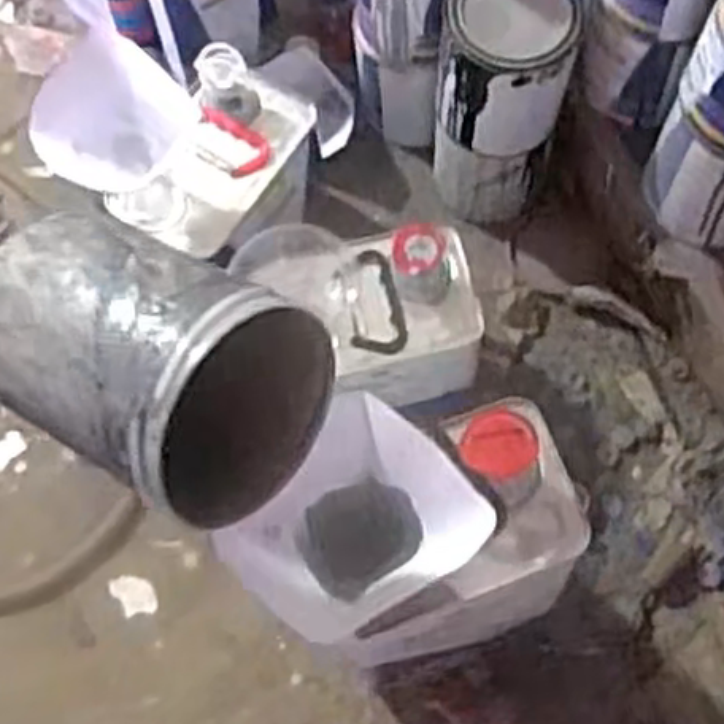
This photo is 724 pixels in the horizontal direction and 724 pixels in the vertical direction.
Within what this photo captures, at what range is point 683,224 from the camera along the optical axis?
3.079 feet

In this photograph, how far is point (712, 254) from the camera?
3.099 ft

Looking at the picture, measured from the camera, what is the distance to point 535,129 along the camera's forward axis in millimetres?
951

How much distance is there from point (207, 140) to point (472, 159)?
9.22 inches

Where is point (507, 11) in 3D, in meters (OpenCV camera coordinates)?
(0.117, -0.279, 0.882)

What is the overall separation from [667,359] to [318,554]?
1.766 ft

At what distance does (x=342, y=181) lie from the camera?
1132mm

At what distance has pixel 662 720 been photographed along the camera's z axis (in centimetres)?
93.2

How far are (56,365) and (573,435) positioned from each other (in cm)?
69.6

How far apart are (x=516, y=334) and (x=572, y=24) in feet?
0.990

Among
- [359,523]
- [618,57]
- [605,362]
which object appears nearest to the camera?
[359,523]

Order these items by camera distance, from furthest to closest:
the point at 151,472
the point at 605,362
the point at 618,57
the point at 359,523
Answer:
the point at 605,362, the point at 618,57, the point at 359,523, the point at 151,472

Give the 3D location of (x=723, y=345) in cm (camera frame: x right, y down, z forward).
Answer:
(31.2, -1.5, 94.4)

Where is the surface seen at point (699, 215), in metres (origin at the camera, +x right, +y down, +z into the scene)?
(0.285, -0.124, 0.921)

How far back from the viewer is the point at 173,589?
989mm

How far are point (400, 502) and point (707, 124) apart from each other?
422mm

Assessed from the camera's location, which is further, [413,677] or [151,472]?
[413,677]

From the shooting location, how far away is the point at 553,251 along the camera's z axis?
1.095 m

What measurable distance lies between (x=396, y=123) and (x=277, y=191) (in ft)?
0.603

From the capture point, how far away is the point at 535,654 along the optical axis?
3.108 feet

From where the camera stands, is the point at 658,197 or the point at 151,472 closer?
the point at 151,472

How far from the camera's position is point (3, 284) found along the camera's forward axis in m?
0.434

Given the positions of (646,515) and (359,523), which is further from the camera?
(646,515)
